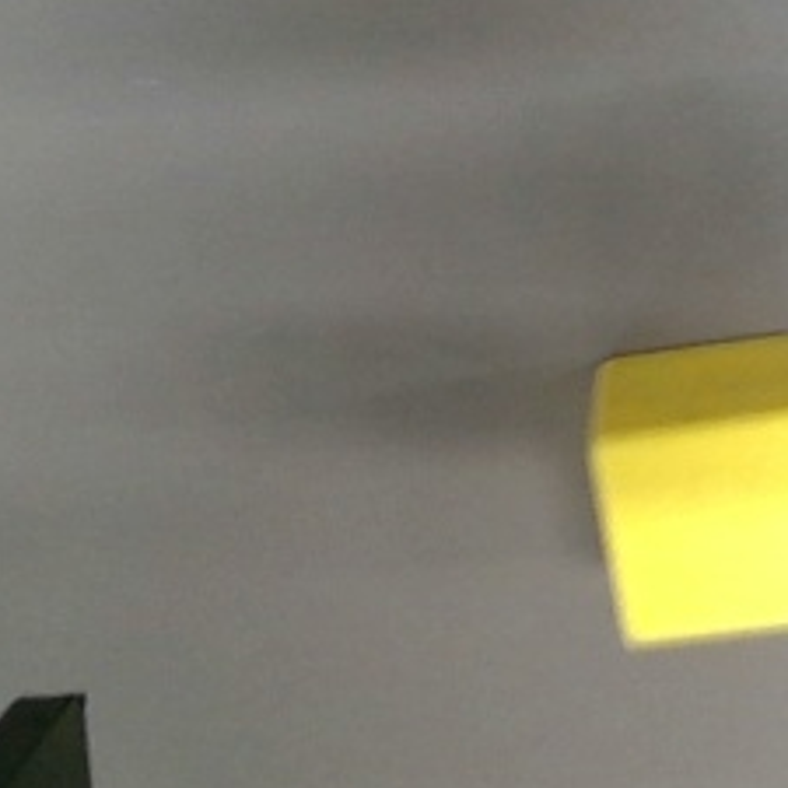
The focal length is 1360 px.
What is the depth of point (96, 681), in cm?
35.1
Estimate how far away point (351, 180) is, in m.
0.314
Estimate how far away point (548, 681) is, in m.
0.342
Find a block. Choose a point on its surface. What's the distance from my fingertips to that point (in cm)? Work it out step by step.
Where the fingertips would meet: pixel (490, 712), depth ≈ 16.4 cm
Block: pixel (705, 439), depth ≈ 26.9 cm
Ahead = object depth − fingertip depth = 26.9 − 16.4 = 10.5 cm
Right of the fingertips ≈ 3.6 cm
Down from the fingertips ≈ -1.6 cm
Straight-line distance = √(ahead² + right² + down²) = √(10.5² + 3.6² + (-1.6)²) = 11.2 cm
